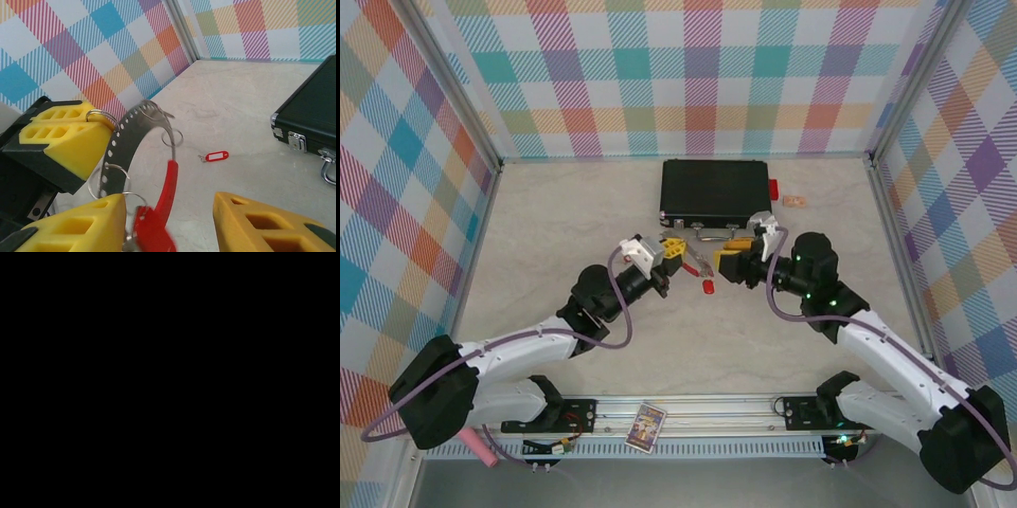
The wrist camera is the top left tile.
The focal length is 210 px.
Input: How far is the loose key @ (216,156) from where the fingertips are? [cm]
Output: I'd put it at 35.9 centimetres.
